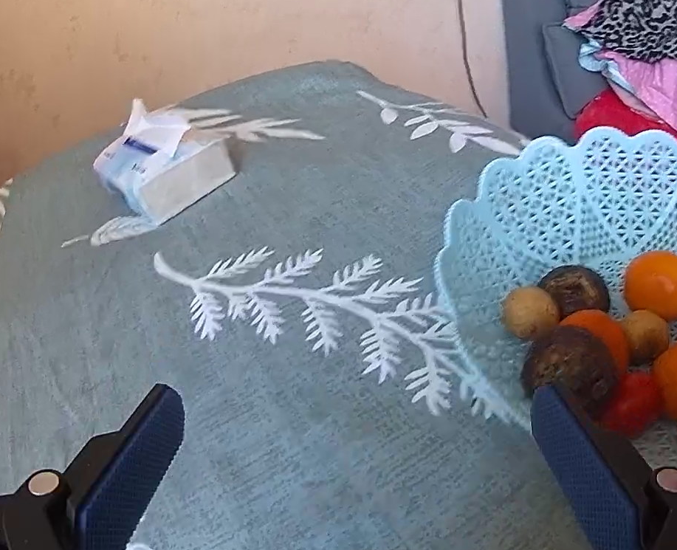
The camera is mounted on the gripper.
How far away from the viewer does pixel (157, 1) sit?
90.0 cm.
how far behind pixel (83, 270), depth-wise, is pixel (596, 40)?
75.8 cm.
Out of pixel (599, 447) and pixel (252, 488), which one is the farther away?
Pixel (252, 488).
